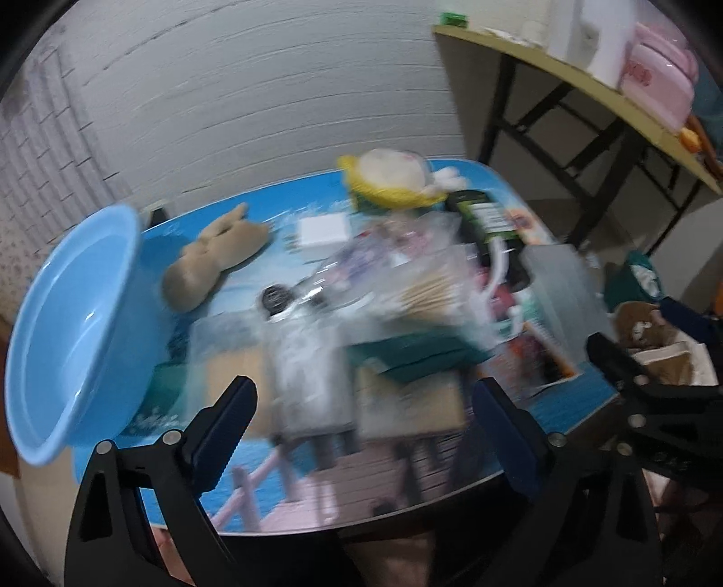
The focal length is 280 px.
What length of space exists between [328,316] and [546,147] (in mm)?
1095

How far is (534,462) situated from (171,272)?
0.875 ft

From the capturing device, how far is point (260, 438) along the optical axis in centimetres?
15.5

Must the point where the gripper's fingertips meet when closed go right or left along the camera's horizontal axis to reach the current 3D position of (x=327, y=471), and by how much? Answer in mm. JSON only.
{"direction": "left", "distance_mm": 22}

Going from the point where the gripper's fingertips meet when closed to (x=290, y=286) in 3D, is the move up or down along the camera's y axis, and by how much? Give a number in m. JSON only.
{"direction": "up", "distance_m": 0.048}

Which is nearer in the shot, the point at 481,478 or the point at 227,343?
the point at 481,478

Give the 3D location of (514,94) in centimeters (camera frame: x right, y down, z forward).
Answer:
(46.5, -63.6, 57.1)

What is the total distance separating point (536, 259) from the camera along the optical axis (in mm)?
241

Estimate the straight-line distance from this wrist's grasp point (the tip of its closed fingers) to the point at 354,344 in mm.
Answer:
54

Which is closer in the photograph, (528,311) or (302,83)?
(528,311)

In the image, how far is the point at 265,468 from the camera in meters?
0.154

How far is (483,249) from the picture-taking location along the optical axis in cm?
22.1

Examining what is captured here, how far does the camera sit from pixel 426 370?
162mm

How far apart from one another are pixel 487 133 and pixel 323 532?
0.866 metres

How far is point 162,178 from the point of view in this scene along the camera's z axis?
0.565 metres

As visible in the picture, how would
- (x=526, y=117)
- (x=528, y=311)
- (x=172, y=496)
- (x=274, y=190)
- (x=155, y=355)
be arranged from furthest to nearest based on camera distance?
(x=526, y=117) > (x=274, y=190) > (x=528, y=311) > (x=155, y=355) > (x=172, y=496)

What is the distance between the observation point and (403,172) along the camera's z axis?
22.8 centimetres

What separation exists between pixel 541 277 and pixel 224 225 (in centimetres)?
30.1

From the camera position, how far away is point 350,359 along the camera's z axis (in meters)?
0.178

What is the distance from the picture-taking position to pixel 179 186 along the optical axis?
23.94 inches

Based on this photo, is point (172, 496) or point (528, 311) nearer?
point (172, 496)

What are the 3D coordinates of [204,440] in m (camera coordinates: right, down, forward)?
(-0.047, 0.041, 0.065)

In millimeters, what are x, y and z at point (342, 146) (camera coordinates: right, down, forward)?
(-53, -424, 673)

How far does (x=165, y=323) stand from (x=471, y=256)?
267 mm

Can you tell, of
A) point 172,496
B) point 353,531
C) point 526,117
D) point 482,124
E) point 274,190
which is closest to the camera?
point 172,496

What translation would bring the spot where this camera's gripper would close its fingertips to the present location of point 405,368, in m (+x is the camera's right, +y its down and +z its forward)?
(0.027, 0.006, 0.035)

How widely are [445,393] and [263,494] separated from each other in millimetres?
139
